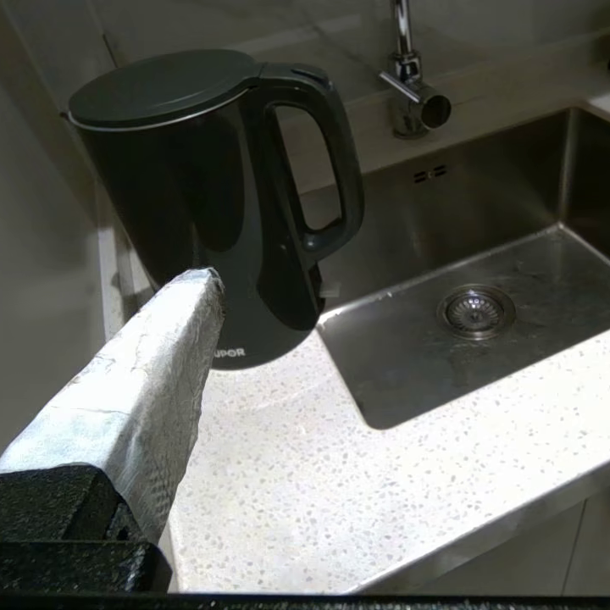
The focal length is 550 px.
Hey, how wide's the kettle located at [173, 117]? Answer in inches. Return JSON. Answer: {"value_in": 7.1}
